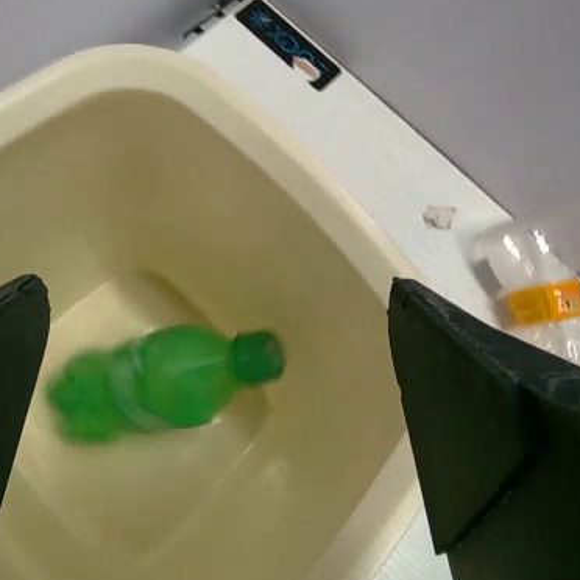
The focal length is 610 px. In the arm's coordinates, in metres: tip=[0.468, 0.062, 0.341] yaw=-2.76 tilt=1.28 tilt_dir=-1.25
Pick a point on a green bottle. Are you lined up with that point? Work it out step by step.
Green bottle: pixel (172, 379)
Going straight down, the gripper lands at: (154, 396)
Error right in the picture ~ 0.010 m
Error up in the picture ~ 0.009 m
Picture right, in the arm's axes = (cos(yaw), sin(yaw)) = (cos(-2.76), sin(-2.76)) = (-0.928, -0.372)
Picture up, in the arm's axes = (-sin(yaw), cos(yaw)) = (0.372, -0.928)
Move = error right * picture right + error up * picture up = 0.010 * (-0.928, -0.372) + 0.009 * (0.372, -0.928) = (-0.006, -0.012) m
Goal = tip + move = (0.468, 0.062) + (-0.006, -0.012) = (0.462, 0.050) m
Length of the move = sqrt((-0.006)**2 + (-0.012)**2) = 0.013 m
Lined up (within 0.02 m)? 0.013 < 0.02, so yes
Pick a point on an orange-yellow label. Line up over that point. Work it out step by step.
Orange-yellow label: pixel (549, 303)
Going straight down, the gripper lands at: (154, 396)
Error right in the picture ~ 0.295 m
Error up in the picture ~ 0.079 m
Picture right, in the arm's axes = (cos(yaw), sin(yaw)) = (cos(-2.76), sin(-2.76)) = (-0.928, -0.372)
Picture up, in the arm's axes = (-sin(yaw), cos(yaw)) = (0.372, -0.928)
Move = error right * picture right + error up * picture up = 0.295 * (-0.928, -0.372) + 0.079 * (0.372, -0.928) = (-0.244, -0.183) m
Goal = tip + move = (0.468, 0.062) + (-0.244, -0.183) = (0.224, -0.121) m
Length of the move = sqrt((-0.244)**2 + (-0.183)**2) = 0.305 m
Lined up before the move (within 0.02 m)? 0.305 >= 0.02, so no
